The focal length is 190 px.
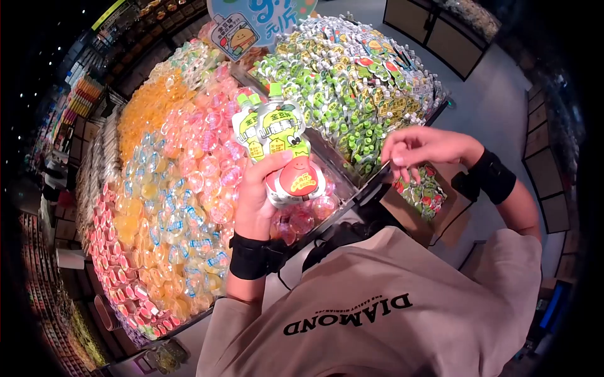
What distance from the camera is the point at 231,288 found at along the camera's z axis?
0.341 metres

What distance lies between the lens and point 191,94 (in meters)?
0.747

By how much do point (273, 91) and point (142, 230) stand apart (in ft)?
2.294

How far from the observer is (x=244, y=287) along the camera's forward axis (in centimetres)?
34.0

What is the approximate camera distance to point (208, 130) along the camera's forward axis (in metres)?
0.593

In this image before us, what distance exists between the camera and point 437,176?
0.784m

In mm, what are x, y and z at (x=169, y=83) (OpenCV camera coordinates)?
(-695, -583, 777)

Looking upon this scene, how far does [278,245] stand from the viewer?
0.318m

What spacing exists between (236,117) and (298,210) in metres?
0.404

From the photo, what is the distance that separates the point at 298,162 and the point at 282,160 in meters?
0.021

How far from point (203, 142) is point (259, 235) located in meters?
0.440

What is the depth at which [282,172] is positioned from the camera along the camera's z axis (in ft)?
0.831

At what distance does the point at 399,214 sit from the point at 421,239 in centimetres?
14.4

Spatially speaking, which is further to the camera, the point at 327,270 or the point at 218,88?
the point at 218,88

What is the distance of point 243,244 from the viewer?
313 mm

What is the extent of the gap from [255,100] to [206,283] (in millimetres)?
561

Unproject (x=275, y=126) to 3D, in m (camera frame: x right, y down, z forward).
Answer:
(-0.026, -0.080, 0.239)

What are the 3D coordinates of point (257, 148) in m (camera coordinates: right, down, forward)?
(-0.052, -0.054, 0.255)

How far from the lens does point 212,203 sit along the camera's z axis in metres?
0.546
